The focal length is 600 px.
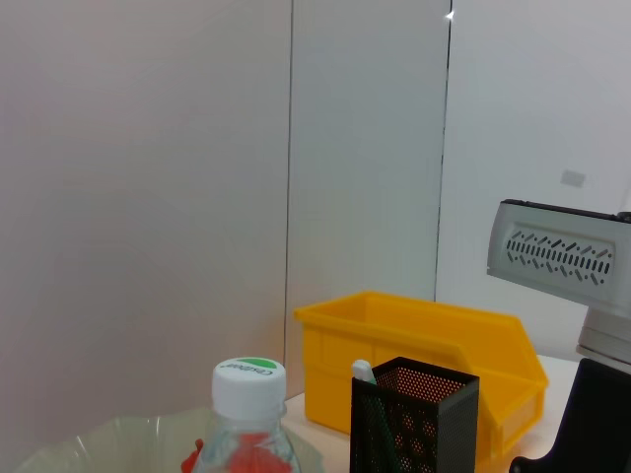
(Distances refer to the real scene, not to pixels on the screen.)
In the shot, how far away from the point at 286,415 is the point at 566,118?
58.4 cm

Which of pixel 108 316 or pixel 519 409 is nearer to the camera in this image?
pixel 108 316

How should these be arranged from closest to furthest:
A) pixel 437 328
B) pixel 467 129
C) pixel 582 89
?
1. pixel 437 328
2. pixel 582 89
3. pixel 467 129

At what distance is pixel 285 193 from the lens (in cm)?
64.9

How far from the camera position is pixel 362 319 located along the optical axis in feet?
2.305

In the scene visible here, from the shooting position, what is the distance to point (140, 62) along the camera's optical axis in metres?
0.478

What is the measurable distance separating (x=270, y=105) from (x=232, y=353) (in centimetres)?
25.4

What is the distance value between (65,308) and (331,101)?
15.46 inches

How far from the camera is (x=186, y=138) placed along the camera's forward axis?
0.526 meters

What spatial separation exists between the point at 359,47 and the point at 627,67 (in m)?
0.382

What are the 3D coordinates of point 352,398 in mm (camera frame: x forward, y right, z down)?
(449, 33, 119)

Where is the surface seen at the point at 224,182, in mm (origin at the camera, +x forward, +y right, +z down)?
(569, -80, -54)

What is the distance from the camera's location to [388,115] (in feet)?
2.701

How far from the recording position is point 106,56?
1.488 feet

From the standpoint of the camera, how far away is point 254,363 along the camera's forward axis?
263 millimetres

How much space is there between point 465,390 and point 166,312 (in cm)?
25.9

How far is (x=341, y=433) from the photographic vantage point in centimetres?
60.7

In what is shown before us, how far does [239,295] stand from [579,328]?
55.4 cm

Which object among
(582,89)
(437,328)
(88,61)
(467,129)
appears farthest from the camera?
(467,129)

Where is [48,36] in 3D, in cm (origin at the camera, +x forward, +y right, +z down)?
(41.5, -17.8, -13.9)

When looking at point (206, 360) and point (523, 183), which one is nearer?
point (206, 360)

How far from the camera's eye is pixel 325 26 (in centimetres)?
67.8
